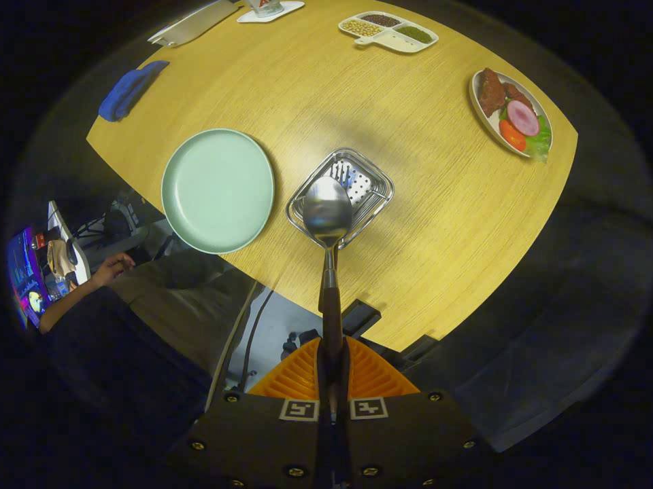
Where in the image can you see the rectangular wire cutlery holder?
(371, 178)

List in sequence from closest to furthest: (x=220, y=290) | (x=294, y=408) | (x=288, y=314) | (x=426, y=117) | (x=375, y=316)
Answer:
(x=294, y=408) < (x=426, y=117) < (x=375, y=316) < (x=220, y=290) < (x=288, y=314)

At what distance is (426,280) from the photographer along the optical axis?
31.9 centimetres

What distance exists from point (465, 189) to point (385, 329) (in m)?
0.29

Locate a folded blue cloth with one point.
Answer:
[130, 90]

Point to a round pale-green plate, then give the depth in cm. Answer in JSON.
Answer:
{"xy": [218, 190], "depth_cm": 29.9}

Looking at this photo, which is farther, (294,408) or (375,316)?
(375,316)

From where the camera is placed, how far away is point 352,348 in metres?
0.12

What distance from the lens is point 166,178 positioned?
281mm

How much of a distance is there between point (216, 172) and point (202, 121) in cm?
11.4

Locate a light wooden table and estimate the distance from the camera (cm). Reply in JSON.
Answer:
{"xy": [439, 224], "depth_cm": 28.9}

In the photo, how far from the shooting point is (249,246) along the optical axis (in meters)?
0.33

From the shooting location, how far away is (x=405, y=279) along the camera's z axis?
0.32 meters

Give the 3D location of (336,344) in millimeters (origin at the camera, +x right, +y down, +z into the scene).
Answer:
(5, 68, 120)

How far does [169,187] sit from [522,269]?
679 mm

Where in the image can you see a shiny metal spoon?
(327, 216)

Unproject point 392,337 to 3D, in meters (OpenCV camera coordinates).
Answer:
(0.118, 0.195, 0.360)

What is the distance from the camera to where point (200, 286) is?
1.441 ft

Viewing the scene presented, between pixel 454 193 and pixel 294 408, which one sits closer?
pixel 294 408

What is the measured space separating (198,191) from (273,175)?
127 millimetres

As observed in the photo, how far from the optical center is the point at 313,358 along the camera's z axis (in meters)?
0.11

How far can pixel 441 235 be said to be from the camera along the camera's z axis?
293 millimetres
